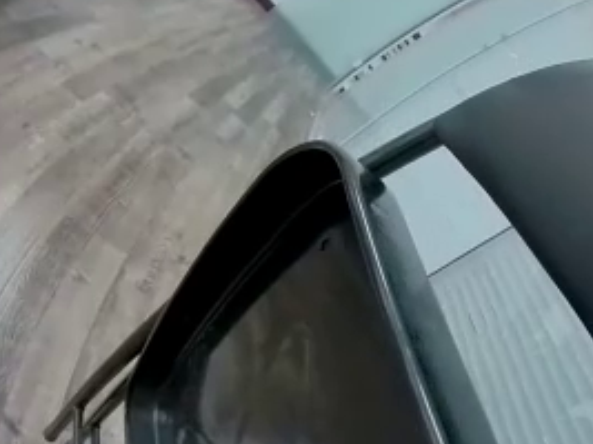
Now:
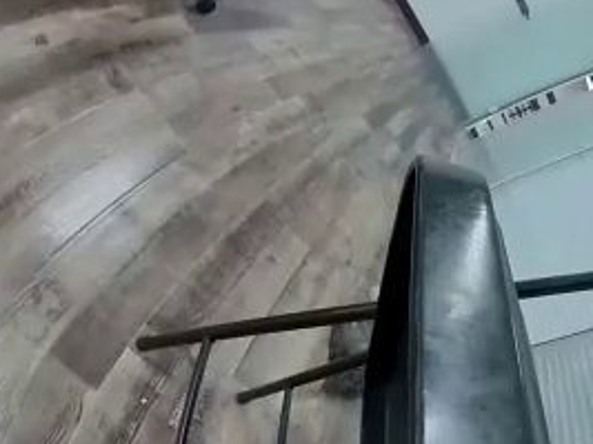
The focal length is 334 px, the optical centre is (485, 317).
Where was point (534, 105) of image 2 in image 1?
[399, 47]
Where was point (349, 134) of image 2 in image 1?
[171, 117]
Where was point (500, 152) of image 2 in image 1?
[367, 97]
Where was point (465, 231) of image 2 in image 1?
moved
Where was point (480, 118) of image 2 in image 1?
[346, 76]
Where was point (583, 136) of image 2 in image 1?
[443, 61]
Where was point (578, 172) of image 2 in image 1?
[438, 95]
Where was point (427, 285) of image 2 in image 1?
moved
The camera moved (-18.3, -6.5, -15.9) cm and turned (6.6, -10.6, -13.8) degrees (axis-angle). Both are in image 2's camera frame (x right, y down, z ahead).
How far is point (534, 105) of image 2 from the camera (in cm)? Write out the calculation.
Match in image 1: (399, 47)
Lens distortion: too large to triangulate
Estimated depth ≈ 303.5 cm
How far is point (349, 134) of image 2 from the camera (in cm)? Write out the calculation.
Match in image 1: (171, 117)
Lens distortion: too large to triangulate
Estimated depth ≈ 124.2 cm
